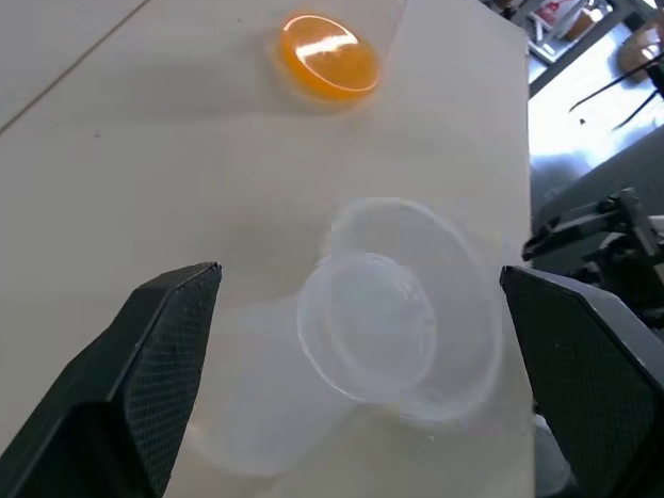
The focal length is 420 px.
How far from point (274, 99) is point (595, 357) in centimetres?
31.0

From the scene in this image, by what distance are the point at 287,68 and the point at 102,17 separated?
139 mm

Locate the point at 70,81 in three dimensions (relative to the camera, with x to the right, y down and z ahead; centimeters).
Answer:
(-16.4, -10.6, 26.1)

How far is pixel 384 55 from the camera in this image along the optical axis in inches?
16.08

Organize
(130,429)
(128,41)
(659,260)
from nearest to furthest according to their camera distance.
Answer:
(130,429) < (659,260) < (128,41)

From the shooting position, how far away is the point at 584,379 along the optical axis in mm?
70

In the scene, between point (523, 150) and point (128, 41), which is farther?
point (523, 150)

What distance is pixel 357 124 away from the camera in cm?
35.6

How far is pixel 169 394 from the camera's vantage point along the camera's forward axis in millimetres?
70

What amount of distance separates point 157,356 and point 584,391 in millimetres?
71

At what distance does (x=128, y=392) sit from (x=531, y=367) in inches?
3.04

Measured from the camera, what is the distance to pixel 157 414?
0.07m

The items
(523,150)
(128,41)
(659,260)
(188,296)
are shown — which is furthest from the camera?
(523,150)

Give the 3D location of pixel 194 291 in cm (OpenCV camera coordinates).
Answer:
(-2.8, 0.9, 8.4)

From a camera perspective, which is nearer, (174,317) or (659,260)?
(174,317)

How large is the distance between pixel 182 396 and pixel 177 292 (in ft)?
0.06

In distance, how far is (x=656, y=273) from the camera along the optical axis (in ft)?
0.63

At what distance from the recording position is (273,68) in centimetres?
34.7

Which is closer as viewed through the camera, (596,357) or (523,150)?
(596,357)

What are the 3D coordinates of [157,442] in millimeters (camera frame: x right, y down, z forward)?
(-28, 31, 66)

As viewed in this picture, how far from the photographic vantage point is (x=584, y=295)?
0.240 ft

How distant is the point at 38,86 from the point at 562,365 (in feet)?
1.00

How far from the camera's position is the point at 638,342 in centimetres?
6.3
